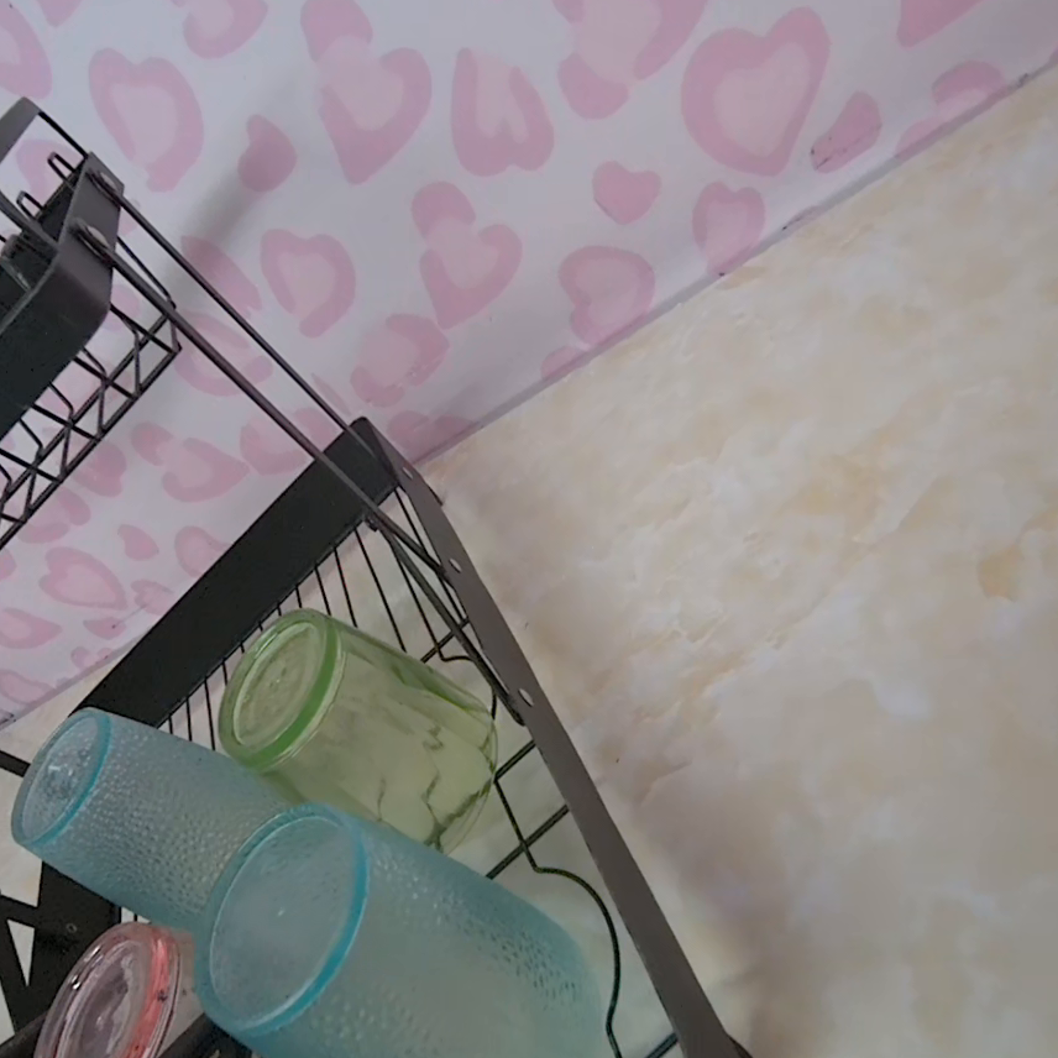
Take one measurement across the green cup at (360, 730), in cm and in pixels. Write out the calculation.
Actual size ≈ 11.2 cm
Edges: (238, 667), (487, 796)
Apparent size = √((487 - 238)² + (796 - 667)²) = 280 px
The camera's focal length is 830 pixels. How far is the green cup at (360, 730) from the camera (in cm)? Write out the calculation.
Distance from the camera = focal length · actual size / apparent size = 830 · 11.2 / 280 = 33.2 cm
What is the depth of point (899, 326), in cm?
37.0
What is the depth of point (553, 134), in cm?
44.9
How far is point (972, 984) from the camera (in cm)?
23.8
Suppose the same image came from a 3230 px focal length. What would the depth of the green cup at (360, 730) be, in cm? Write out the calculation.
Distance from the camera = focal length · actual size / apparent size = 3230 · 11.2 / 280 = 129.2 cm
